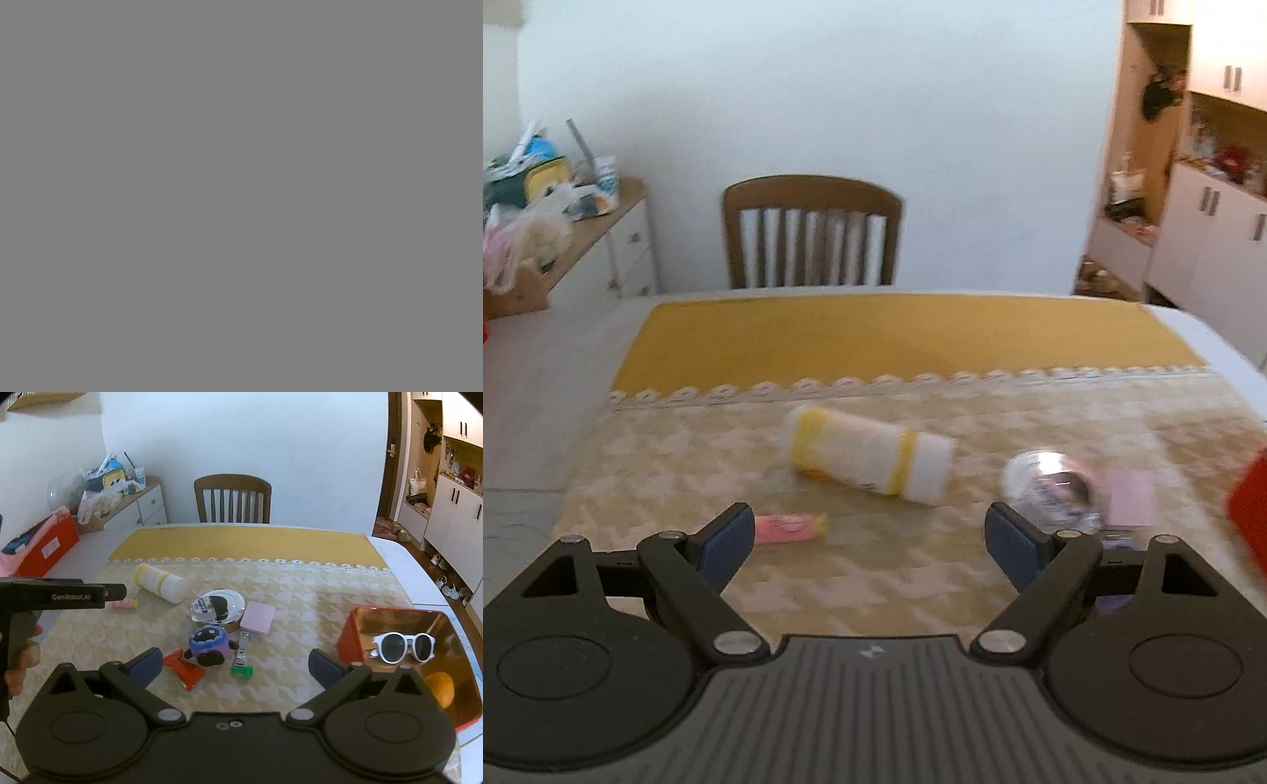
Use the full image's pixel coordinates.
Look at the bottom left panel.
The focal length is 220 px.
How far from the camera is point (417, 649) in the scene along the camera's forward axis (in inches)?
9.45

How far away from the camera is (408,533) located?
6.930ft

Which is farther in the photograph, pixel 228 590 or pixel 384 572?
pixel 384 572

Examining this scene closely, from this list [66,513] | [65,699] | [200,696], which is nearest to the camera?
[65,699]

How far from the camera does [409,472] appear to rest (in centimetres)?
184.4

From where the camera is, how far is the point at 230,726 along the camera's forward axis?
0.175ft

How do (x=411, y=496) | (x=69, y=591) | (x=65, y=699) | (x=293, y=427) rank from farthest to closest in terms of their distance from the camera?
(x=411, y=496) > (x=293, y=427) > (x=69, y=591) > (x=65, y=699)

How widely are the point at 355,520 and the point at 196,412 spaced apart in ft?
3.580

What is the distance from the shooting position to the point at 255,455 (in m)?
0.991

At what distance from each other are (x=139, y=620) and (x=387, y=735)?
1.181 feet

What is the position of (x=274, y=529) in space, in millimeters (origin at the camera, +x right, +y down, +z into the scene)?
(96, -176, 553)

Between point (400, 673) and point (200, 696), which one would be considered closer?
point (400, 673)

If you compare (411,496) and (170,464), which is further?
(411,496)

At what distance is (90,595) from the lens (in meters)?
0.159

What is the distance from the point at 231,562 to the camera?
0.449 m

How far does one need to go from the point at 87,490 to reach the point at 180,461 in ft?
1.697

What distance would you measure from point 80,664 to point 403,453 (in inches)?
130.60

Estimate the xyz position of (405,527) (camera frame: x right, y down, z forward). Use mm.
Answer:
(2144, -908, 2167)

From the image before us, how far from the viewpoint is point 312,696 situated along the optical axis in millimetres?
237

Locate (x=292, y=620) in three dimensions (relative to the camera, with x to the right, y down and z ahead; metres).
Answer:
(0.082, 0.033, 0.329)

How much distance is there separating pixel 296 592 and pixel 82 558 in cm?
57.5

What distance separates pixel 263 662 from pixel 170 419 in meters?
1.244

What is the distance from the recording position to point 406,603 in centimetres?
33.7
